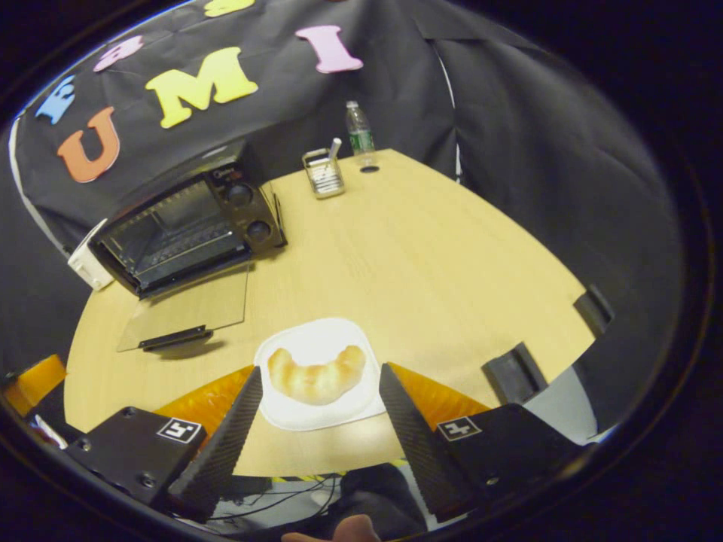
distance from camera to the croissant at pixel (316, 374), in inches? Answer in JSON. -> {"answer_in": 8.8}
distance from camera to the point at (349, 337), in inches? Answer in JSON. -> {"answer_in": 10.4}
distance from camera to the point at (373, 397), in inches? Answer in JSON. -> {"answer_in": 8.2}
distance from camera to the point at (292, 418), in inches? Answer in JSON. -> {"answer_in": 7.6}
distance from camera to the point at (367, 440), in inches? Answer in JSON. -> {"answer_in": 6.9}
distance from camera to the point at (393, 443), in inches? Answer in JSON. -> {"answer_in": 6.7}
